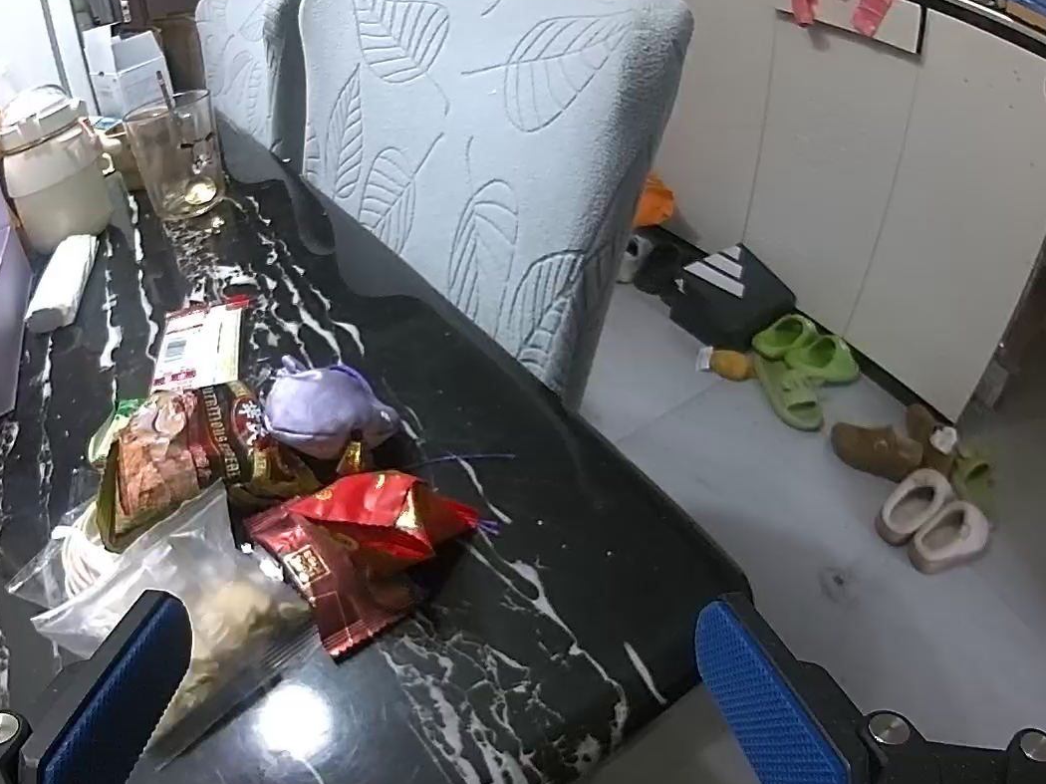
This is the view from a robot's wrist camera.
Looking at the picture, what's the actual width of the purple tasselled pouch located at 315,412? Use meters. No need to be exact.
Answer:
The purple tasselled pouch located at 315,412: about 0.06m.
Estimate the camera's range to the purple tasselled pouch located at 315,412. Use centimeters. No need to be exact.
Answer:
It's 25cm away.
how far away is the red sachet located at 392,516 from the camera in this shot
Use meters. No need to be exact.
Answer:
The camera is 0.21m from the red sachet located at 392,516.
